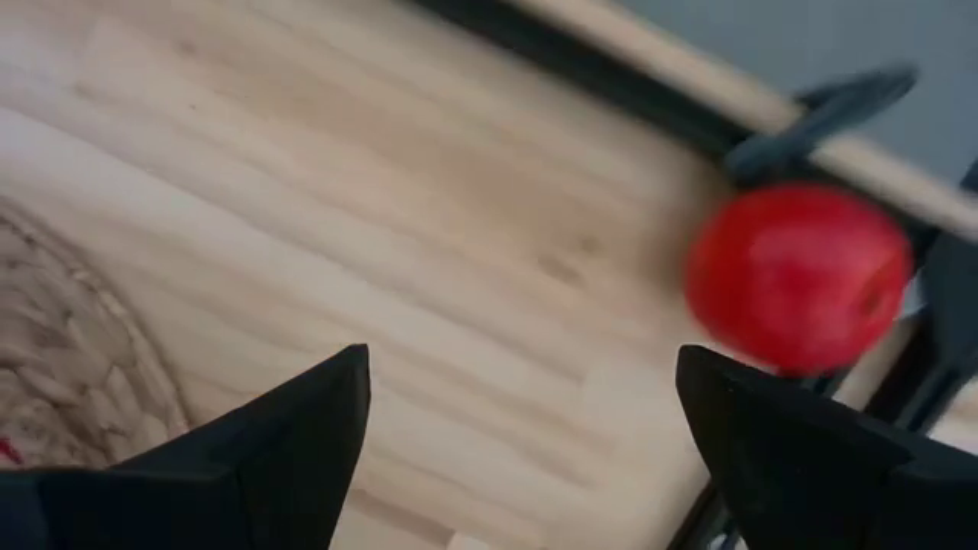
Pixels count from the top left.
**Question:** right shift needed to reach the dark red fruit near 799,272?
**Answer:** yes

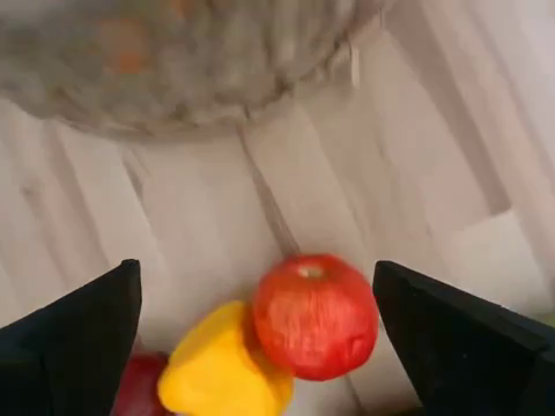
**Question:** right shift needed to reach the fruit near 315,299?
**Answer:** yes

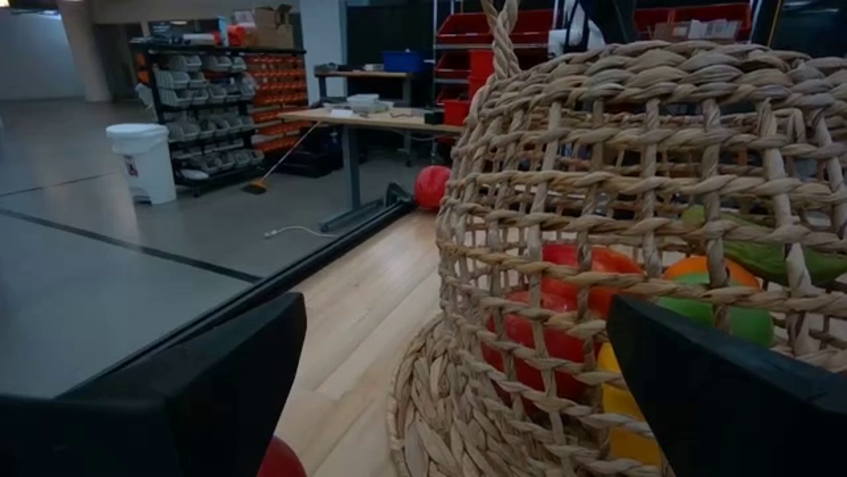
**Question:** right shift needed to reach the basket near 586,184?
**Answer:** yes

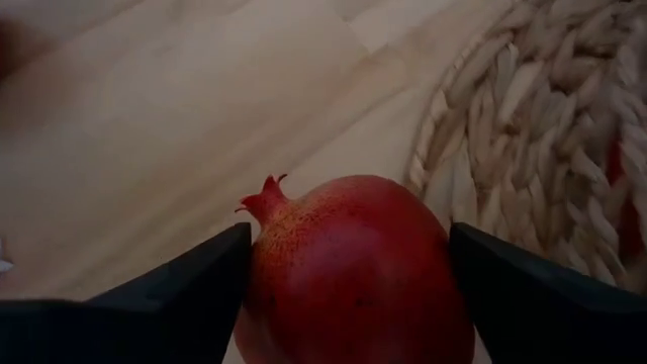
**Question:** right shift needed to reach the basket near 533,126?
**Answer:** yes

